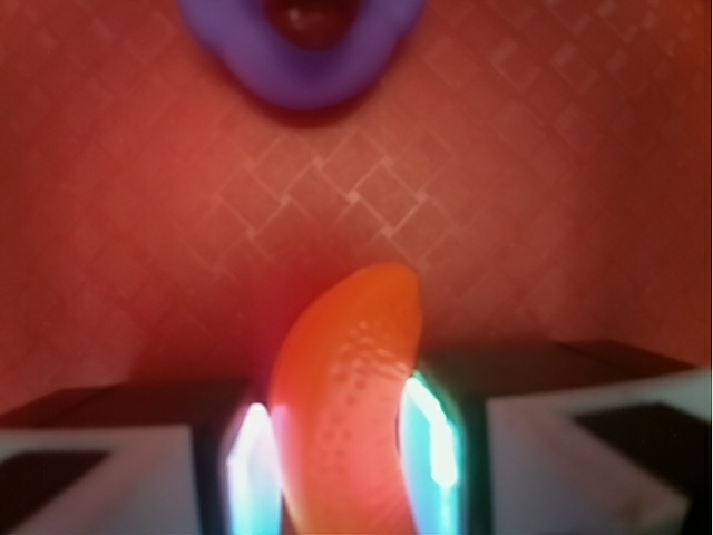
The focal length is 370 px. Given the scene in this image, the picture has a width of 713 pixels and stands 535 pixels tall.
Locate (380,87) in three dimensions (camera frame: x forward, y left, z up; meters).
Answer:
(0.069, -0.008, 0.035)

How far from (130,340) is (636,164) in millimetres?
110

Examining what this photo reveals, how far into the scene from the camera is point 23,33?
64 millimetres

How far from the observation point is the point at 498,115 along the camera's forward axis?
0.230 feet

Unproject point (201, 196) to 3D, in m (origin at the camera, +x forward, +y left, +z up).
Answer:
(0.069, 0.026, 0.014)

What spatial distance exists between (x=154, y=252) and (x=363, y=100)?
1.93 inches

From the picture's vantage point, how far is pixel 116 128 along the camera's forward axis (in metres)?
0.067

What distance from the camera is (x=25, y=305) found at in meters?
0.069

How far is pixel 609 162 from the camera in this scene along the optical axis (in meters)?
0.072

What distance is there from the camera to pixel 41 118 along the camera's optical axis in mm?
66

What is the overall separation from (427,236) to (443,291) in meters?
0.011

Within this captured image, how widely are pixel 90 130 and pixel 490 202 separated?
0.078 metres

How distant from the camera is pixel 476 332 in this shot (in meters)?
0.073

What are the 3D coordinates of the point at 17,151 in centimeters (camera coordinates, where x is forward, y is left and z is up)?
(6.6, 6.3, 2.4)

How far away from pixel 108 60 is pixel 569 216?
9.6 centimetres

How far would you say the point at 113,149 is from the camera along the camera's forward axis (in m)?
0.067

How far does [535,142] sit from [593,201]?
0.017 metres

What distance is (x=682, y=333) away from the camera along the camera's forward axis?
0.076 m
